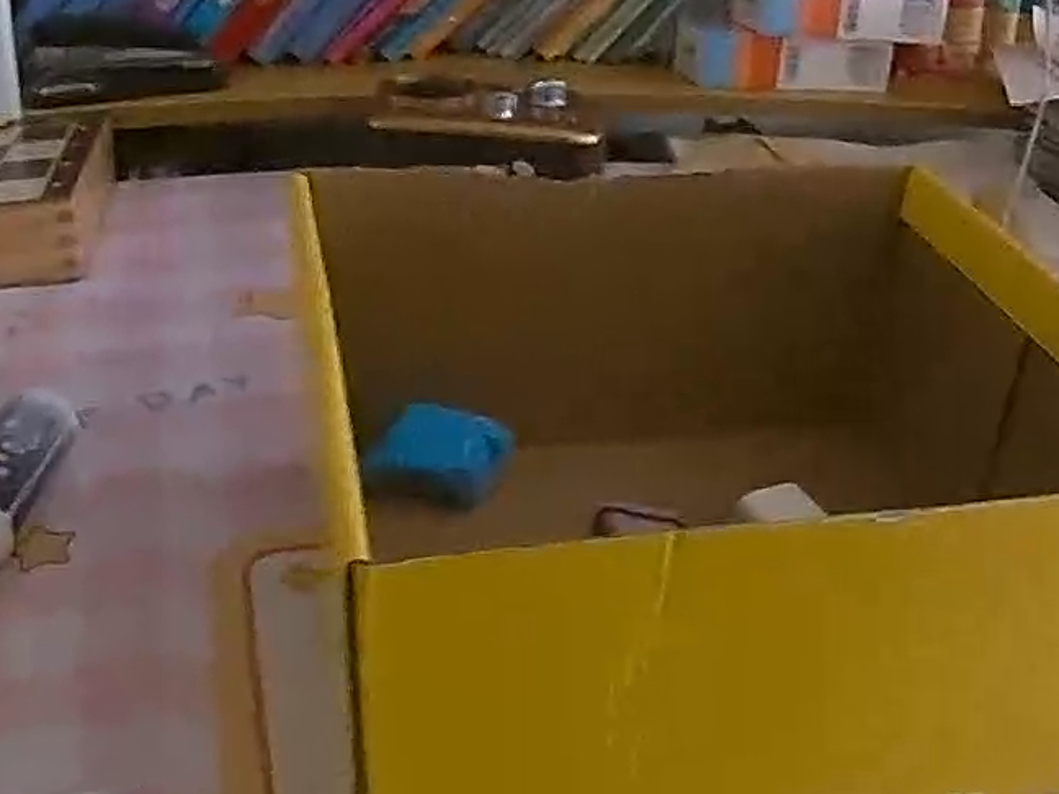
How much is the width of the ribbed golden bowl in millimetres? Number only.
Not in the image.
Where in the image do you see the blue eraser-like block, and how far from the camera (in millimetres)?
(437,450), 432 mm
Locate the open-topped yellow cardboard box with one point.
(780,691)
